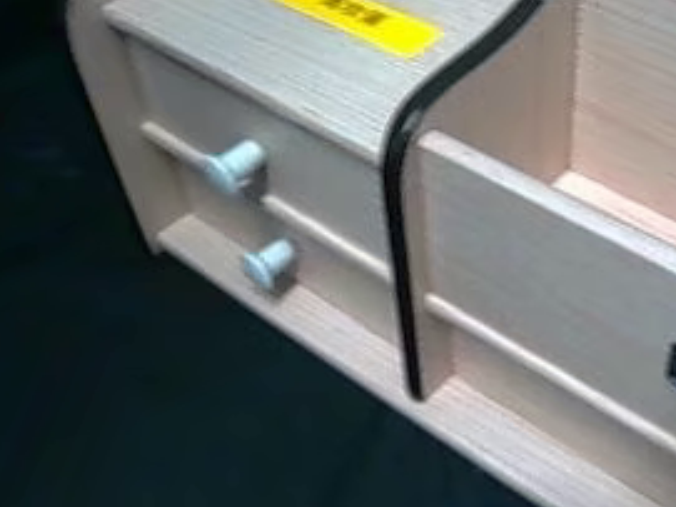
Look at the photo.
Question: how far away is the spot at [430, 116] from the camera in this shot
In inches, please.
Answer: 8.0 in

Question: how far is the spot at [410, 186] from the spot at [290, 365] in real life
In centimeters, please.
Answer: 8.7 cm

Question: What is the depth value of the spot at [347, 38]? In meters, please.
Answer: 0.245 m

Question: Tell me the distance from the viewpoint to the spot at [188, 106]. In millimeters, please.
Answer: 269 mm

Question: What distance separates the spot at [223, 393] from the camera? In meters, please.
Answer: 0.274 m

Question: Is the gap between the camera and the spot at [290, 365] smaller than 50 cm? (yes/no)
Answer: Yes

